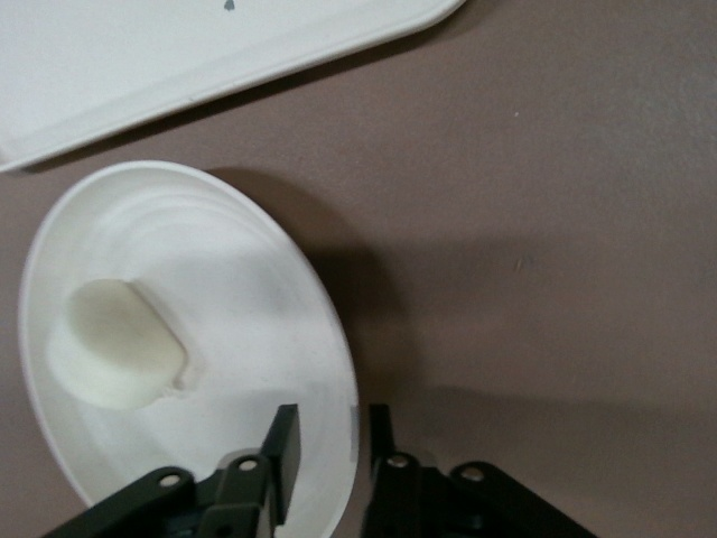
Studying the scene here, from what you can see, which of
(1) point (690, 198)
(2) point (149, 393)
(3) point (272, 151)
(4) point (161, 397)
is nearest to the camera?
(1) point (690, 198)

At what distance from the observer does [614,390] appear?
152 millimetres

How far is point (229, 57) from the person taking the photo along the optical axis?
0.606ft

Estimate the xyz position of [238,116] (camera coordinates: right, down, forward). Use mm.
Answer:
(-55, -69, 192)

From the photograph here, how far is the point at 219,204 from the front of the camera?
19.2 centimetres

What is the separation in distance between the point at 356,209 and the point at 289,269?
0.038 meters

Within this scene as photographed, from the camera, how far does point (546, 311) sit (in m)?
0.157

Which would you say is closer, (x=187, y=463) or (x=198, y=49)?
(x=198, y=49)

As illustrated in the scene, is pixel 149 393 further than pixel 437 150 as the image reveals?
Yes

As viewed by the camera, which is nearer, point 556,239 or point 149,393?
point 556,239

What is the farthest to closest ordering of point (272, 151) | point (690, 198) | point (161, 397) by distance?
point (161, 397), point (272, 151), point (690, 198)

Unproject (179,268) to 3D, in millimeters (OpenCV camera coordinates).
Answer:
(-89, -1, 212)

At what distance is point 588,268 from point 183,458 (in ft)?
0.719

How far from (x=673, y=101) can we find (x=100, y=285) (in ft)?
0.811

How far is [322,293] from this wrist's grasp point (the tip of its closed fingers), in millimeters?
53

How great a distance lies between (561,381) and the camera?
0.158 meters

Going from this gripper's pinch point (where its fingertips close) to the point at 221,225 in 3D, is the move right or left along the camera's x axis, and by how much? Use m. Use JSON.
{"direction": "left", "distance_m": 0.052}

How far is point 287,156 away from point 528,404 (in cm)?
13.9

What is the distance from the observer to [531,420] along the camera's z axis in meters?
0.164

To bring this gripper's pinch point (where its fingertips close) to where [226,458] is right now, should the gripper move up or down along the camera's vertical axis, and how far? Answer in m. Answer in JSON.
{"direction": "down", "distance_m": 0.036}

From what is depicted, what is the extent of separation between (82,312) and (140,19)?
13.9 cm

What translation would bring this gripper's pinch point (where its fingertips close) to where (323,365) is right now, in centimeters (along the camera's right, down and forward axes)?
(-0.5, -1.9, 2.0)

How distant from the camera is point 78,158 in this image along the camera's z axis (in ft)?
0.767

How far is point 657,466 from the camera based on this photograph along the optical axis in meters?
0.150

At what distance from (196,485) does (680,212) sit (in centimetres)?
16.6

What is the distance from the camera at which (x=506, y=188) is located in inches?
6.11

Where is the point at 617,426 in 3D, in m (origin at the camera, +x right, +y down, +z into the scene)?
(0.091, 0.055, 0.153)
